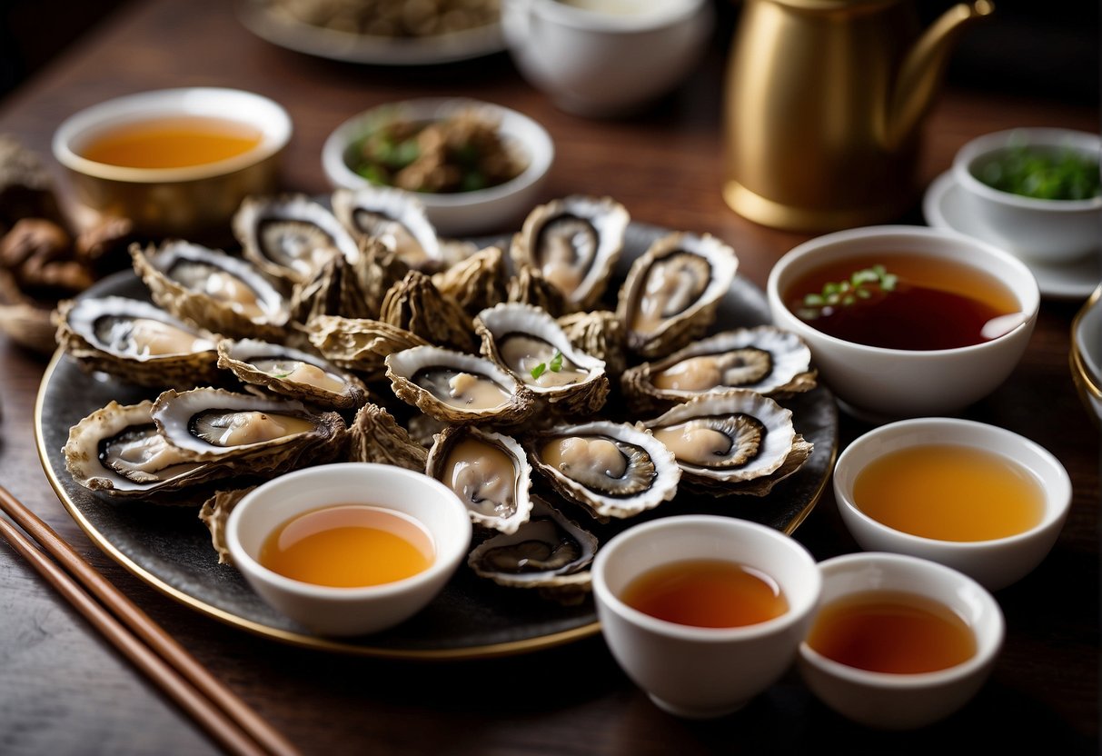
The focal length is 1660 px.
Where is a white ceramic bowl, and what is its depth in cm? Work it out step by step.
Location: (905, 367)
Opposite edges: (769, 301), (1024, 347)
Span in pixels = sqrt((1024 - 769)**2 + (347 - 301)**2) = 259 px
Real span ~ 11.0 cm
Distance from the camera = focal length * real span / span in pixels = 1660 * 11.0 / 259 = 70.5 cm
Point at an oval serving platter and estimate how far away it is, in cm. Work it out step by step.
Location: (464, 597)
Opposite edges: (84, 526), (817, 498)
Span in pixels = sqrt((817 - 84)**2 + (526 - 498)**2) = 734 px
Real span ~ 28.0 cm
Distance from the camera = focal length * real span / span in pixels = 1660 * 28.0 / 734 = 63.3 cm
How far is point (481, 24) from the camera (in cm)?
104.5
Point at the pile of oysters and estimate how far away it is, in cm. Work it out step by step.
Location: (440, 369)
Opposite edges: (60, 342), (809, 386)
Span in pixels = sqrt((809 - 60)**2 + (386 - 342)**2) = 750 px
Real span ~ 31.5 cm
Distance from the camera = focal length * real span / span in pixels = 1660 * 31.5 / 750 = 69.7 cm
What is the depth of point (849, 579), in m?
0.602
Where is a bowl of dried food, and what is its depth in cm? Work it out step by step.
Location: (445, 160)
Opposite edges: (326, 143), (547, 174)
Span in pixels = sqrt((547 - 326)**2 + (174 - 143)**2) = 223 px
Real span ~ 12.0 cm
Distance from the camera = focal length * real span / span in pixels = 1660 * 12.0 / 223 = 89.3 cm
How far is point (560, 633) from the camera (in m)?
0.599
